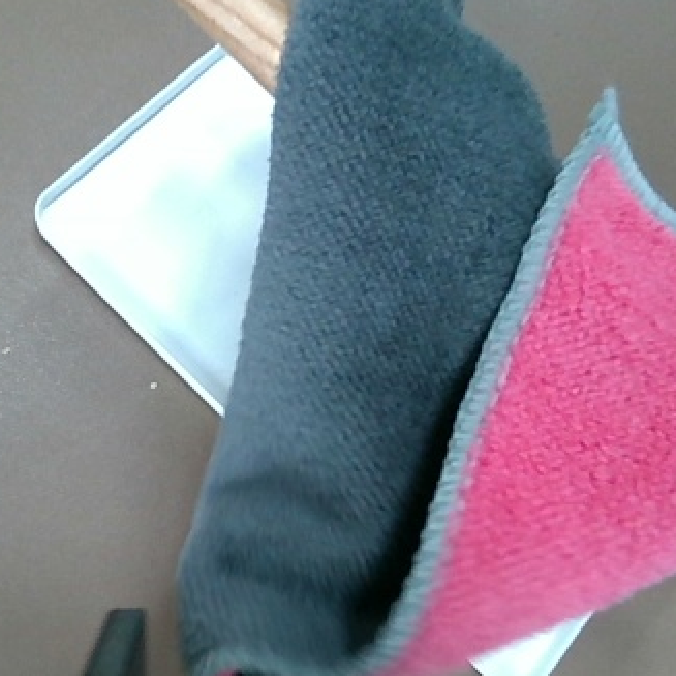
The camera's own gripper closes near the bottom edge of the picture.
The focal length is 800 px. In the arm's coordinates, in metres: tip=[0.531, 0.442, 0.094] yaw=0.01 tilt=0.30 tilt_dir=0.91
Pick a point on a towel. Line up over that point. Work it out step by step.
Towel: pixel (441, 369)
Going straight down, the gripper lands at: (189, 657)
Gap right in the picture ≈ 0.033 m
Gap up in the picture ≈ 0.052 m
Picture right, in the arm's axes = (cos(yaw), sin(yaw)) = (cos(0.01), sin(0.01)) = (1.000, 0.010)
Picture up, in the arm's axes = (-sin(yaw), cos(yaw)) = (-0.010, 1.000)
Move = gap right × picture right + gap up × picture up = 0.033 × (1.000, 0.010) + 0.052 × (-0.010, 1.000) = (0.032, 0.052) m
Target = tip + move = (0.531, 0.442) + (0.032, 0.052) = (0.563, 0.494) m
Distance to move = √(0.032² + 0.052²) = 0.061 m
Already lined up (within 0.02 m)? 0.061 ≥ 0.02, so no
